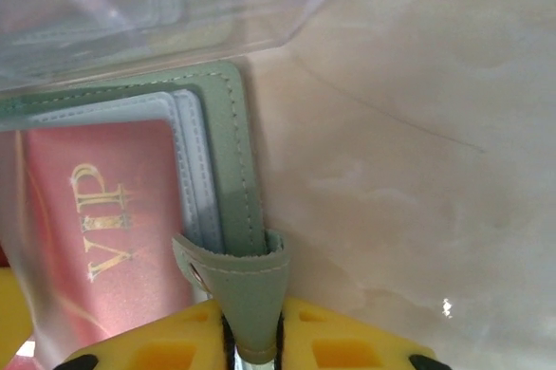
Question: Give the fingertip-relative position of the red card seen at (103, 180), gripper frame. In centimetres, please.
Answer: 3.7 cm to the left, 3.2 cm up and 1.3 cm forward, gripper frame.

